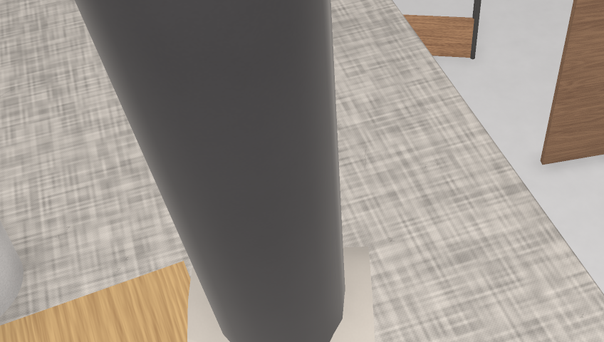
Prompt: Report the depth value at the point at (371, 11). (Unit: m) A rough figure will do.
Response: 0.74m

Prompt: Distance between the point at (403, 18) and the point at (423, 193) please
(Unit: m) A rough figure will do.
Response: 0.22m

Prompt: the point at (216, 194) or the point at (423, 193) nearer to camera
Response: The point at (216, 194)

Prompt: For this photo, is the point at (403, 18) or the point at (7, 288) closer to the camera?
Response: The point at (7, 288)

